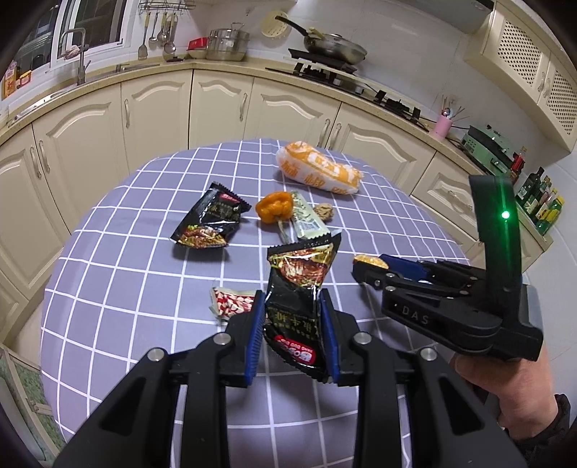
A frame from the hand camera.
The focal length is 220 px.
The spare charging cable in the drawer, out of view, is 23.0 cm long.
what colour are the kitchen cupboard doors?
The cupboard doors are cream.
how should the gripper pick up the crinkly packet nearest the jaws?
Pinch it gently, avoid crushing it
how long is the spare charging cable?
23.0 cm
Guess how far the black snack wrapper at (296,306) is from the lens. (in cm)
11.2 centimeters
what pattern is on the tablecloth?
It has a grid of thin lines forming checks.
